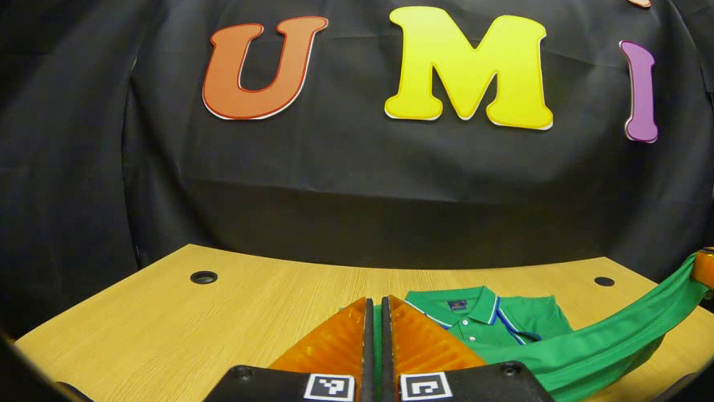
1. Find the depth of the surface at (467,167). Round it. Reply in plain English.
That's 42 centimeters.
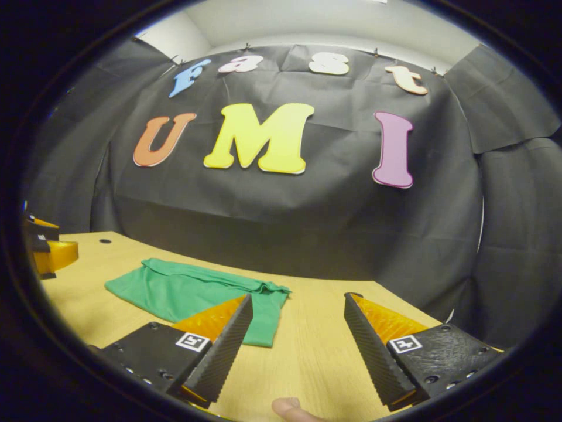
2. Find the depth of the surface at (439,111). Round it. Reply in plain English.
That's 49 centimeters.
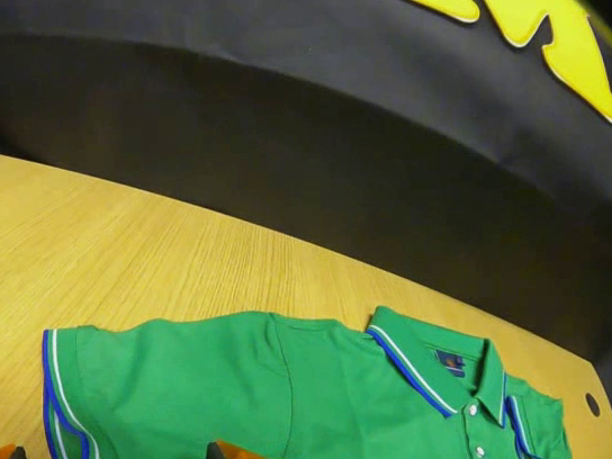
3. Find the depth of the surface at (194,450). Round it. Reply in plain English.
That's 12 centimeters.
